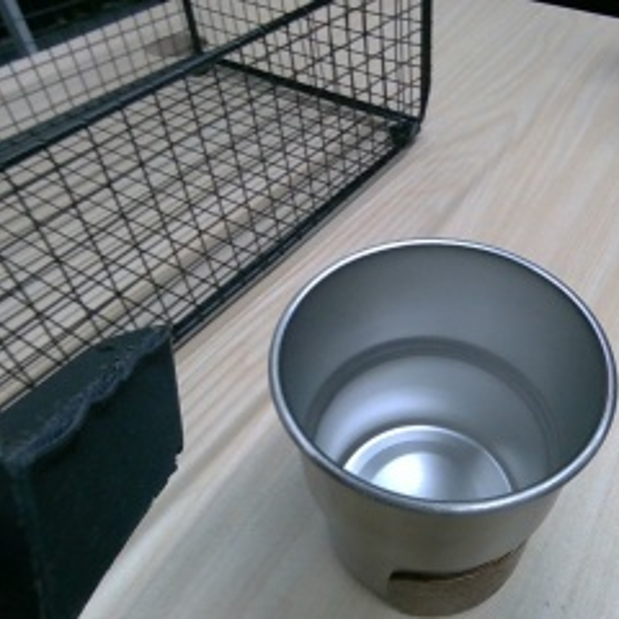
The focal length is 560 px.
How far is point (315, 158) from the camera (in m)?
0.339
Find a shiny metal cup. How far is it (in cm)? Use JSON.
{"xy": [444, 375], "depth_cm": 19.0}
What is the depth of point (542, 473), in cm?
16.7
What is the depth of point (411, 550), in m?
0.125
